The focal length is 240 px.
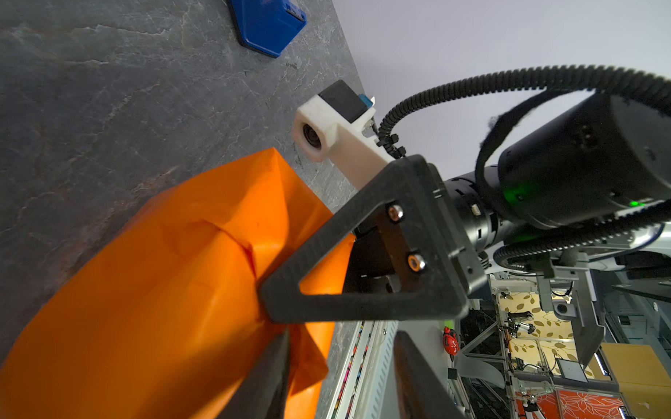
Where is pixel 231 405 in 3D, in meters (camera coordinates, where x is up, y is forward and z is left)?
(-0.048, 0.065, 0.027)

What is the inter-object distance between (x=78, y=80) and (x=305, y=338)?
0.213m

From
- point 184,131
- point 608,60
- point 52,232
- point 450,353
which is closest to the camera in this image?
point 52,232

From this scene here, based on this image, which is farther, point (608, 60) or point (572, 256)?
point (608, 60)

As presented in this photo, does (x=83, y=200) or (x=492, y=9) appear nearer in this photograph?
(x=83, y=200)

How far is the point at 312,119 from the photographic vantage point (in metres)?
0.151

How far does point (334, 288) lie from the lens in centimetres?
10.8

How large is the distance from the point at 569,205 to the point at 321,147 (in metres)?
0.138

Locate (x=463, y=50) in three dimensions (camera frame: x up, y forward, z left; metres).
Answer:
(0.323, 0.532, -0.277)

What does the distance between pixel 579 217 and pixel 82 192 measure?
28.7 cm

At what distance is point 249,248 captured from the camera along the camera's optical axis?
0.309 ft

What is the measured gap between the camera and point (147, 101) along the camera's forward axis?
19.5 cm

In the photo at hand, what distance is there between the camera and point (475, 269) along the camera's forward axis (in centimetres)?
11.3

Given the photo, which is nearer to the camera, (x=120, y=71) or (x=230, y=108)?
(x=120, y=71)

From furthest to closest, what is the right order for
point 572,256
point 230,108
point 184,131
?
point 230,108 → point 184,131 → point 572,256

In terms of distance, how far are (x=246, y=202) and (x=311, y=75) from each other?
36.8 centimetres

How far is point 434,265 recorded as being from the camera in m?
0.098

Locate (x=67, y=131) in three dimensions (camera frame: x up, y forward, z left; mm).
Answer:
(46, 154, 168)

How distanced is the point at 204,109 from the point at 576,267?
33.7cm

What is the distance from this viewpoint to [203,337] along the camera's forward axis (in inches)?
3.04

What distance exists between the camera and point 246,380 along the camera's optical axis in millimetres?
71

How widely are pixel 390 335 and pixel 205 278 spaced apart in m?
0.468

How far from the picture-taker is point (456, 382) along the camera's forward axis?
752 millimetres
